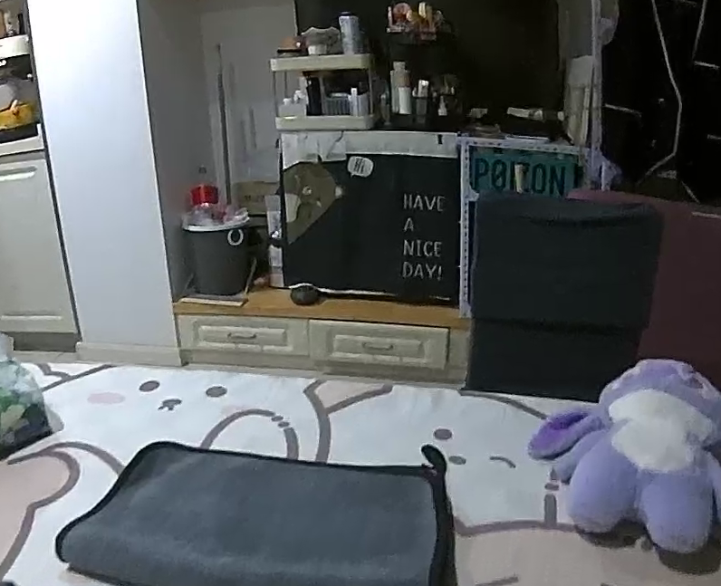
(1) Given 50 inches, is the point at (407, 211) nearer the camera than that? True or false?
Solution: False.
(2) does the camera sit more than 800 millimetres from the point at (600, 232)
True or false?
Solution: True.
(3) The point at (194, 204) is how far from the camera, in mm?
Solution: Its depth is about 2502 millimetres.
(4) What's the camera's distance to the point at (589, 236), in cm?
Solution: 127.1 centimetres or so.
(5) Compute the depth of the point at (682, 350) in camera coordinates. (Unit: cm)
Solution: About 187.6 centimetres from the camera.
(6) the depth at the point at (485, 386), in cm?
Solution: Depth: 141.0 centimetres.
